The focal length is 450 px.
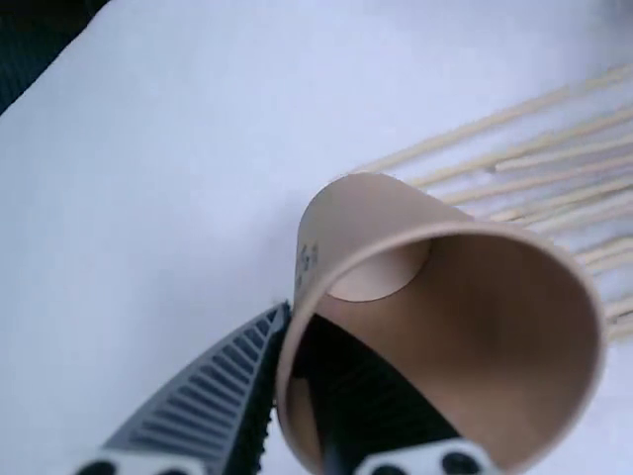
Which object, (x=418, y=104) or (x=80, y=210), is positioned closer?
(x=418, y=104)

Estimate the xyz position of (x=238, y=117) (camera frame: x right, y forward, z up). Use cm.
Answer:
(-3.7, 24.9, 6.3)

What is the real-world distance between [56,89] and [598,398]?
1.130 ft

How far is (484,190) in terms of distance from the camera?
209 mm

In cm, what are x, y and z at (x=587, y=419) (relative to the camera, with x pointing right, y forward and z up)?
(12.4, 19.9, -8.3)

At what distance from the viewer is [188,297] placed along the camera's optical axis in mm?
264

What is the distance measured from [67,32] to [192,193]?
0.449ft

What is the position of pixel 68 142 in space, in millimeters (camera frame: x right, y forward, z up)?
(-151, 288, 57)

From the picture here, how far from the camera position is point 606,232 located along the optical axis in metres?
0.19

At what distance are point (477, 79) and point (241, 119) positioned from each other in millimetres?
122

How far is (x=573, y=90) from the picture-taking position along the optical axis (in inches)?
7.71

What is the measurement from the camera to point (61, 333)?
29.8 centimetres

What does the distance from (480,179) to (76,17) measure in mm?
262

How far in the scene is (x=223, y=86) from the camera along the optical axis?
252 millimetres

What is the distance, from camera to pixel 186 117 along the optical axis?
0.854 feet

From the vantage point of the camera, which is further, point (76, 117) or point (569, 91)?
point (76, 117)

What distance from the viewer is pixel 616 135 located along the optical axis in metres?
0.19

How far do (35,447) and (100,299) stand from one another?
122 millimetres

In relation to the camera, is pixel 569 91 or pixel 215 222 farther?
pixel 215 222

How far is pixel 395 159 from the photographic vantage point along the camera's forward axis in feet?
0.73

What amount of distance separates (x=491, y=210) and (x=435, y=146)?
39 millimetres
